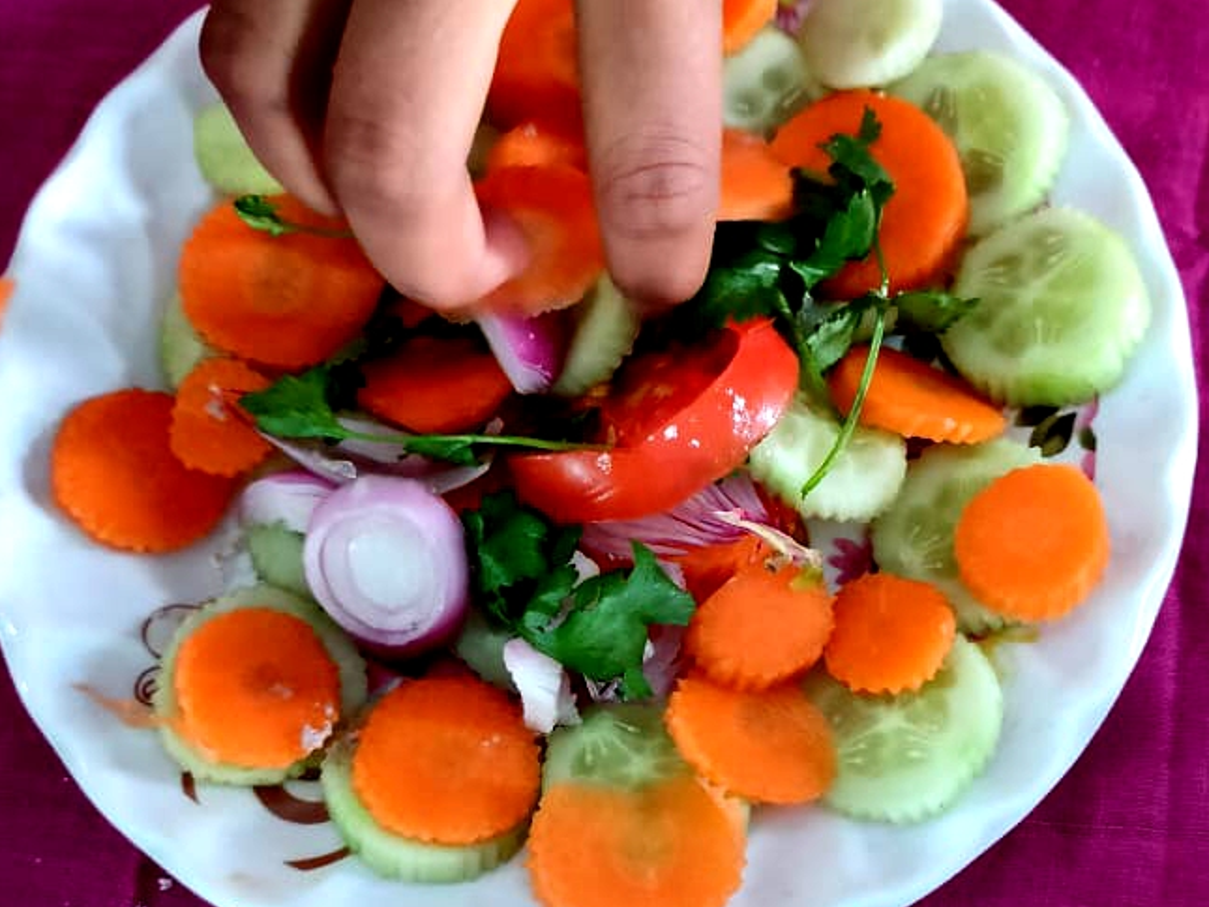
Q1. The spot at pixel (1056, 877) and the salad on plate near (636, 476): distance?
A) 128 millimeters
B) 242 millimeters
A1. A) 128 millimeters

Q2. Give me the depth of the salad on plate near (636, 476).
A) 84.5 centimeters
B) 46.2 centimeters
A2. B) 46.2 centimeters

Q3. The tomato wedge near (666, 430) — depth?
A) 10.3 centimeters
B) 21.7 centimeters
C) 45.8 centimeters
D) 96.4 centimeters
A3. C) 45.8 centimeters

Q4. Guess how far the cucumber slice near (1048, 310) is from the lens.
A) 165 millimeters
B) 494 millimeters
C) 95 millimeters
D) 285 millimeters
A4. B) 494 millimeters

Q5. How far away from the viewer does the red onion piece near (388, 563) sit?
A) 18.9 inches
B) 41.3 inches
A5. A) 18.9 inches

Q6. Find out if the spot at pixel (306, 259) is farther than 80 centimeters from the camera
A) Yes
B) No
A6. B) No

